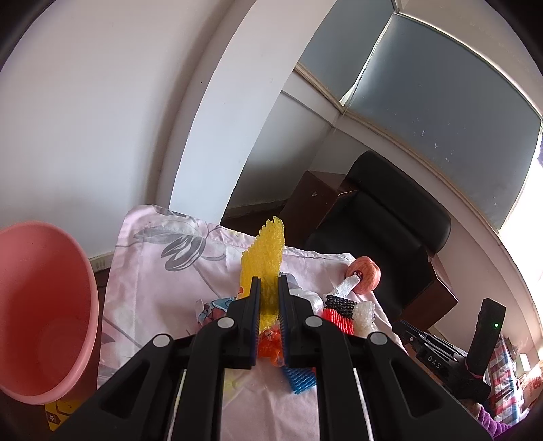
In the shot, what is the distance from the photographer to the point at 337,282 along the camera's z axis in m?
0.413

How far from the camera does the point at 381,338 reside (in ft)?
0.209

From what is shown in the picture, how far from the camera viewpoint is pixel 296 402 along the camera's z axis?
0.188 m

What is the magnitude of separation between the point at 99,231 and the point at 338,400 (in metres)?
0.781

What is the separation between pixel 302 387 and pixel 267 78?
722 mm

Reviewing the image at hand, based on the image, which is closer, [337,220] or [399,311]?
[399,311]

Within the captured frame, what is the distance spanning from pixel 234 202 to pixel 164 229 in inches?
39.99

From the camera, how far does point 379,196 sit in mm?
1150

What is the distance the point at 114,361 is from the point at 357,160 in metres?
1.416

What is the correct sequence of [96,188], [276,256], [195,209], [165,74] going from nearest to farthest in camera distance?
[276,256] < [165,74] < [96,188] < [195,209]

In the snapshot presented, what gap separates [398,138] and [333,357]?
1565mm

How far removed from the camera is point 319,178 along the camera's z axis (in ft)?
2.773

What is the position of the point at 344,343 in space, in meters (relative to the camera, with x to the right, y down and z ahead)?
(0.028, 0.042, 0.067)

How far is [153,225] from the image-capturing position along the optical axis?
29.8 cm

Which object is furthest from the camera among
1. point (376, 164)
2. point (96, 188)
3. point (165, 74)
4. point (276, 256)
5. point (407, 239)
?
point (376, 164)

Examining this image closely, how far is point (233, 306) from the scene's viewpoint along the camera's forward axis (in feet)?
0.317

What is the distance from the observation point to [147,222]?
0.965 feet

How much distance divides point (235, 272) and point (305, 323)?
253 mm

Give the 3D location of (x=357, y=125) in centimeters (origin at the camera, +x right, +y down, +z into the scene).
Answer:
(63.6, -77.1, 129.7)

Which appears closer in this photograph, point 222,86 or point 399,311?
point 222,86

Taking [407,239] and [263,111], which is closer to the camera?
[263,111]

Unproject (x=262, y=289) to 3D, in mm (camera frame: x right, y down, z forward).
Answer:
(-5, 35, 122)

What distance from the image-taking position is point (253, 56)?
41.7 centimetres
